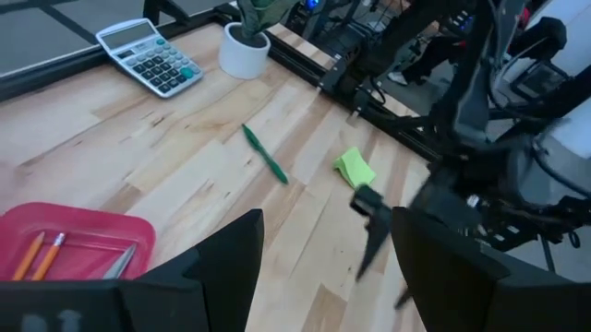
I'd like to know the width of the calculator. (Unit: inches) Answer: ~6.1 inches
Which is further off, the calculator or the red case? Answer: the calculator
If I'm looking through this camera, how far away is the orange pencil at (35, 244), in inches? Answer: ~12.2 inches
